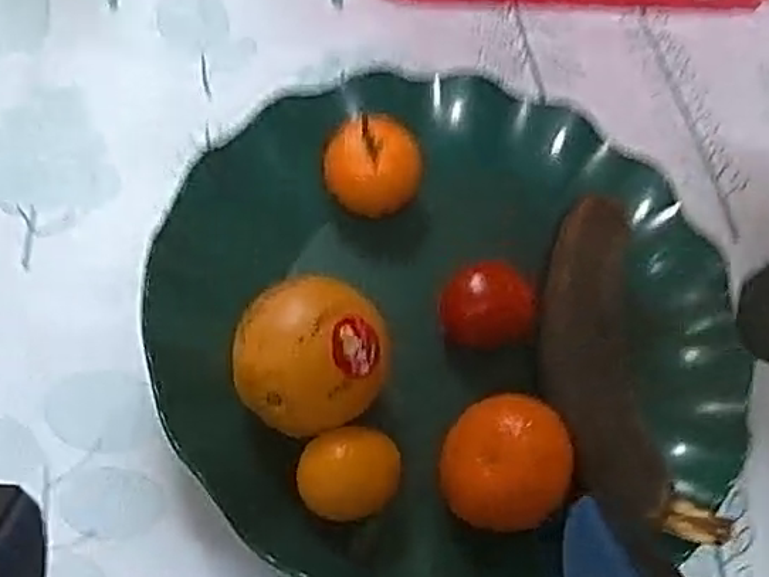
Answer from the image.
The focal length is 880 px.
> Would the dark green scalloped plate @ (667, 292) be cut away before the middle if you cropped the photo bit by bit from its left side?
no
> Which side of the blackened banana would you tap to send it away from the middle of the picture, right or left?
left
